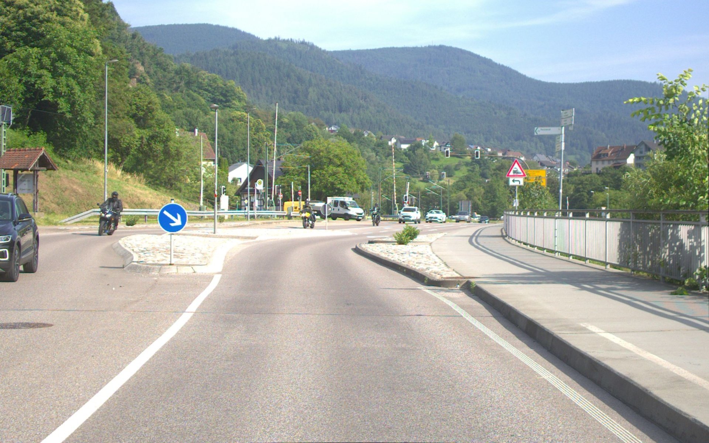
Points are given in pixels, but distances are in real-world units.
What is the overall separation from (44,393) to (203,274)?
14592 millimetres

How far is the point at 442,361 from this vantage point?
12.2 meters

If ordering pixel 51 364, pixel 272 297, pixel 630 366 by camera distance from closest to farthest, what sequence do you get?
pixel 630 366 < pixel 51 364 < pixel 272 297

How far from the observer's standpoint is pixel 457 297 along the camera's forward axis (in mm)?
20050

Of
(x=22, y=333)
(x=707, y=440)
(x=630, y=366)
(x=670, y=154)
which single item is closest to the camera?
(x=707, y=440)

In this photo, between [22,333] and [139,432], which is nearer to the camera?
[139,432]

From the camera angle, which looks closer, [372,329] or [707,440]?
[707,440]

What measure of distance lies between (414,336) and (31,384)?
5411mm

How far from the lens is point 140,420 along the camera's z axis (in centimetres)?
861

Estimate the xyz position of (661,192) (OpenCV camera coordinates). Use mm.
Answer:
(5131, -402, 20989)

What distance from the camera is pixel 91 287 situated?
67.0 ft

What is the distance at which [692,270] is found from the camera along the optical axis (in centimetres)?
1966

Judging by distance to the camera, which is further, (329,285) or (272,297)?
(329,285)

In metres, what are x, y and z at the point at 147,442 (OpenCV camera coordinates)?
(-1.28, 1.40, 7.92)

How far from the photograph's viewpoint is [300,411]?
9.08 metres

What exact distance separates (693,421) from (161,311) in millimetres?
9914

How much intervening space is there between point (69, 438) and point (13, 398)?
65.7 inches

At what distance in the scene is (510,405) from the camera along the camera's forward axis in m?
9.52

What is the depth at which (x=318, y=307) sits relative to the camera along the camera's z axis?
17.7 meters

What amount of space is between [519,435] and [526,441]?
0.88 ft

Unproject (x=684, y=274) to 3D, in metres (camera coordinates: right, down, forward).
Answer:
(5.30, 0.91, 20.20)

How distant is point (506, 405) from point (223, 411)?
209 centimetres

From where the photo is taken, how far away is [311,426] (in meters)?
8.43
